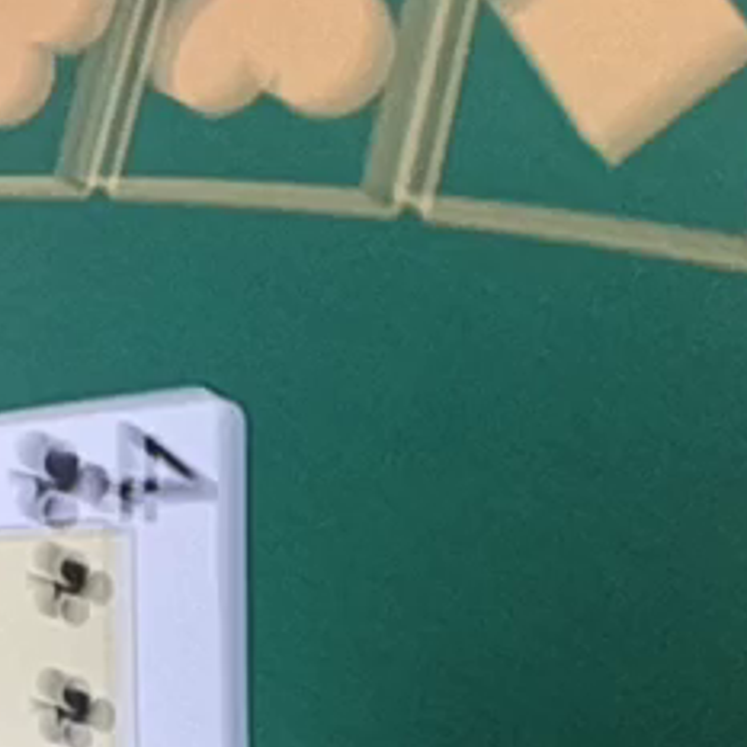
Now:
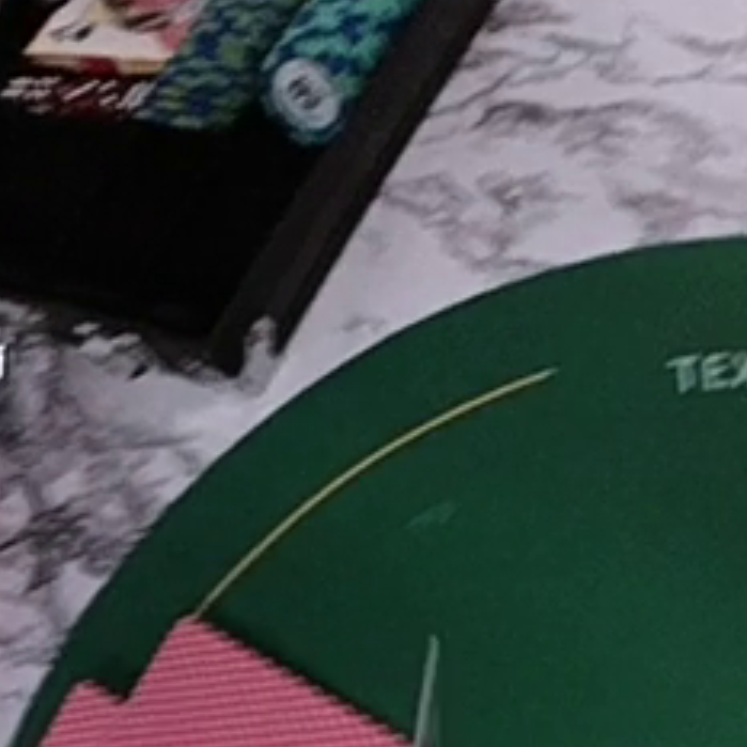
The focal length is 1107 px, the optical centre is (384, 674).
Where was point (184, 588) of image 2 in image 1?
out of view
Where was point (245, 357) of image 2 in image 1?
out of view
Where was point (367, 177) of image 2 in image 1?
out of view
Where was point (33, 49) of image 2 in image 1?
out of view
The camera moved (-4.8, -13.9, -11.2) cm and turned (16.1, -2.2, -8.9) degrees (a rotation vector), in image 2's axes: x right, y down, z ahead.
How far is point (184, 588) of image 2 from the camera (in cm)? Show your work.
Same point in image 1: out of view, so can't triangulate
Depth: about 33.5 cm
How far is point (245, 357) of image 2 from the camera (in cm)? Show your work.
Same point in image 1: out of view, so can't triangulate
Depth: about 33.4 cm
